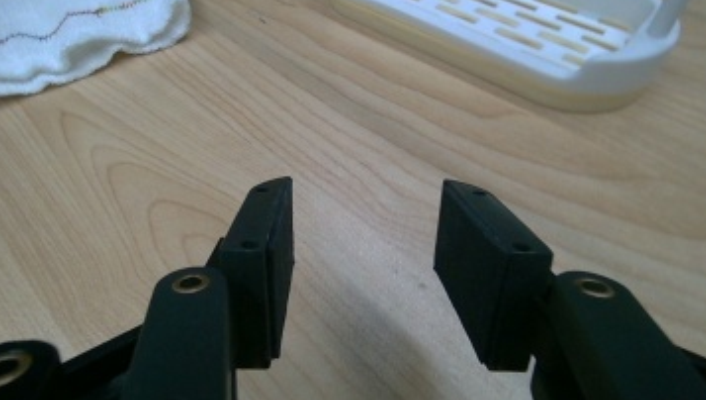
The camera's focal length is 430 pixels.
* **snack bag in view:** No
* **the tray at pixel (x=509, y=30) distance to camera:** 0.195 m
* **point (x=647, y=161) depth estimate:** 0.164 m
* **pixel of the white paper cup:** White paper cup not found
